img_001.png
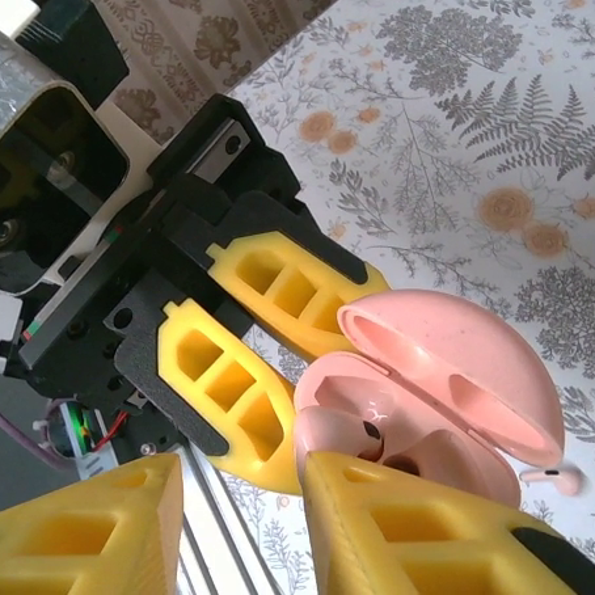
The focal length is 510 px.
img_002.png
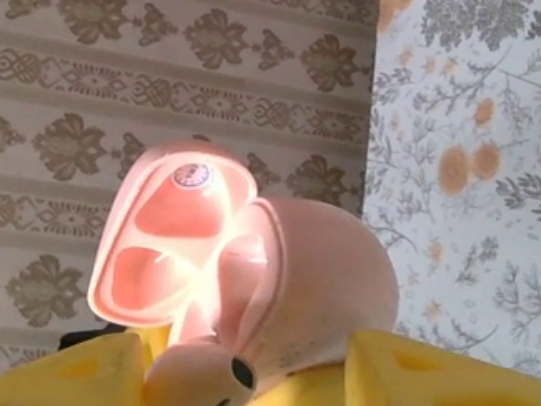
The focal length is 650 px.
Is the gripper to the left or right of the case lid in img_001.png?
left
